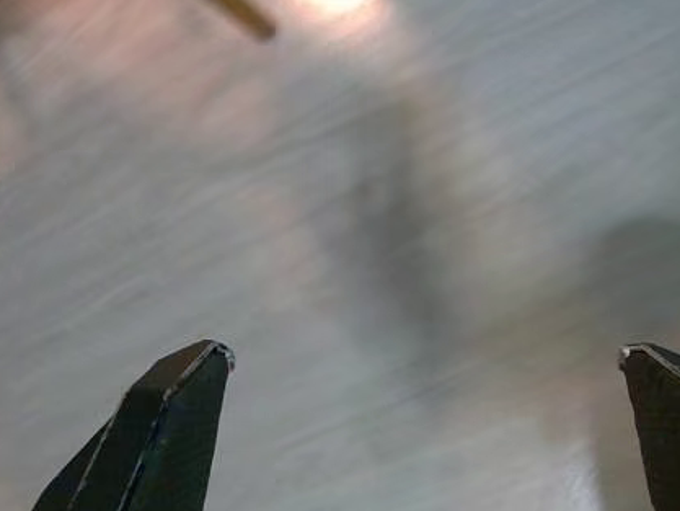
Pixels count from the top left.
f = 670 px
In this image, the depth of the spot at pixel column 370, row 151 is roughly 58.4 cm.
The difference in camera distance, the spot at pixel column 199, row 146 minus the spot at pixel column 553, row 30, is 9.3 cm.
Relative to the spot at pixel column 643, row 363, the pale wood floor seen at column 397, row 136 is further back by 47.5 cm.
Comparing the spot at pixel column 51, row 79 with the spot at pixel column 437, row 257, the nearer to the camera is the spot at pixel column 437, row 257.
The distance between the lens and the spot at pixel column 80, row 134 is 68.5 cm.
